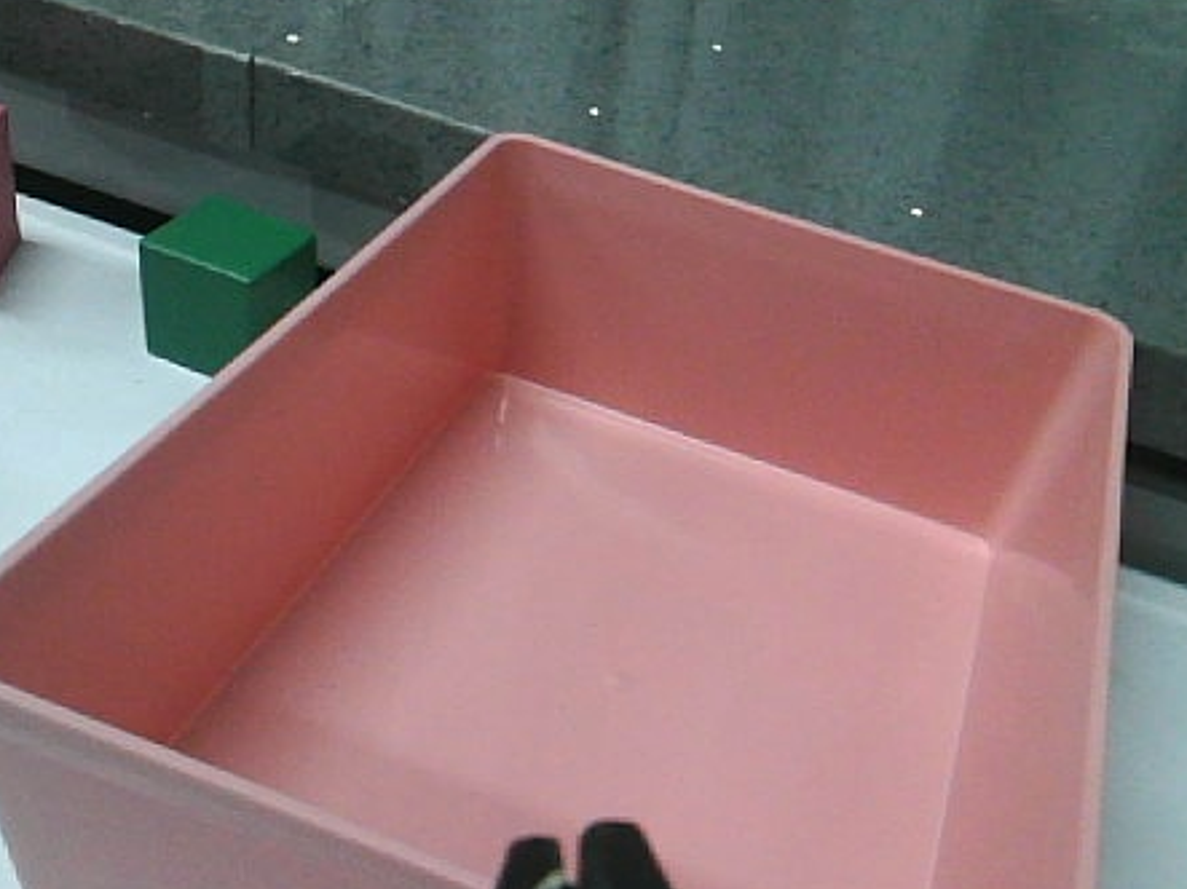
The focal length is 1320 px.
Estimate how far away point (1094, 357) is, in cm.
45.6
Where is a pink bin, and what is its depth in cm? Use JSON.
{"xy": [649, 502], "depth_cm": 49.8}
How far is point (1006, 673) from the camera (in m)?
0.409
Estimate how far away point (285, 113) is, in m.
0.525
